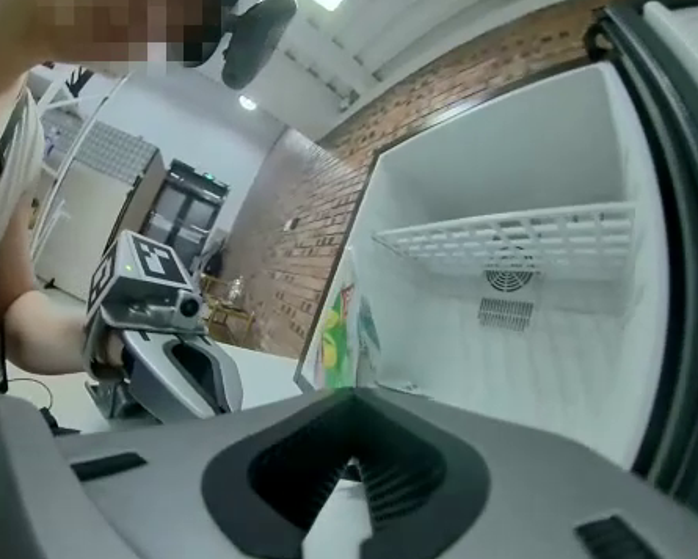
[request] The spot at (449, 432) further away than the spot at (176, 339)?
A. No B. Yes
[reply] A
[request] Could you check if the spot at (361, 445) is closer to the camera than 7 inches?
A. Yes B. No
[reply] A
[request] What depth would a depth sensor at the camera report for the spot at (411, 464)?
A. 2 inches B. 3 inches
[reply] B
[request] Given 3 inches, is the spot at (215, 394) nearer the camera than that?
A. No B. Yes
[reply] A
